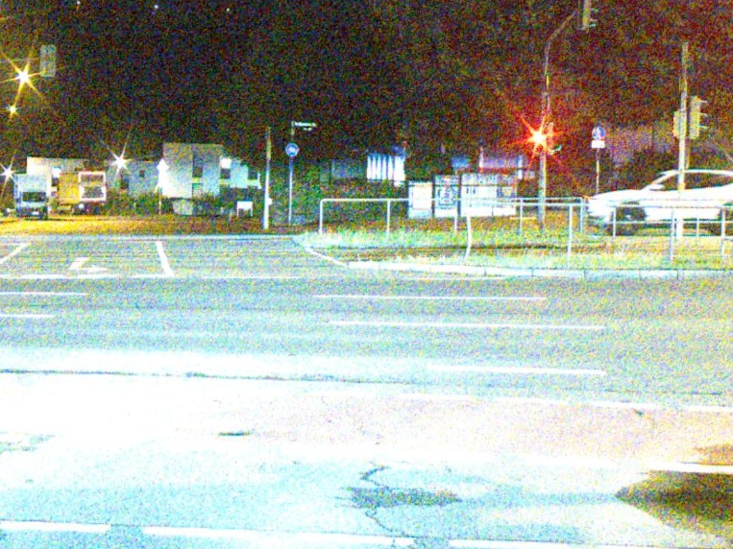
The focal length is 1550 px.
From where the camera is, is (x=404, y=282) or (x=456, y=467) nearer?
(x=456, y=467)

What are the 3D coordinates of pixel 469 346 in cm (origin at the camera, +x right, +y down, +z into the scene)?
(98, 66, 1497)

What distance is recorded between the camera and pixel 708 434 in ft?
34.2

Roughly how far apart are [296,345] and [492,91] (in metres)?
42.6

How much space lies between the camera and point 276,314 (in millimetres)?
17943

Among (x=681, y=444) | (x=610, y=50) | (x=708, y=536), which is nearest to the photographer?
(x=708, y=536)

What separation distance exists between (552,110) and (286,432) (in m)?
41.8

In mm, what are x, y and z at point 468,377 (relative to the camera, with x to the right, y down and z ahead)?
(828, 800, 12905)

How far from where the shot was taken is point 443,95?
5254cm

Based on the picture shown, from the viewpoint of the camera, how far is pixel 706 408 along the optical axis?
1159cm

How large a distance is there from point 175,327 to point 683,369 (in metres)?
5.35

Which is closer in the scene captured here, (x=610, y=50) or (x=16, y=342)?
(x=16, y=342)

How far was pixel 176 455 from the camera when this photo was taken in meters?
8.85

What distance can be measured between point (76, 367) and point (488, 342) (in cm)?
447

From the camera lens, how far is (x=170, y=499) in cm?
766

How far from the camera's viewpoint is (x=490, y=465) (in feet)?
29.3

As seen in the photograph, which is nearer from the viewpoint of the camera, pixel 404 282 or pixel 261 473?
pixel 261 473

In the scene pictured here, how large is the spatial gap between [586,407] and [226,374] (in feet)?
9.66

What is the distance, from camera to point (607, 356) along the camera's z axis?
1465 cm

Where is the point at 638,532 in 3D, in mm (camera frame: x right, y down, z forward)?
(1238, 1121, 7310)

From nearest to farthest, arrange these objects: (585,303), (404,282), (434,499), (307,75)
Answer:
(434,499) < (585,303) < (404,282) < (307,75)

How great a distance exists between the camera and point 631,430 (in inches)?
412

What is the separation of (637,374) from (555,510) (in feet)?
18.8
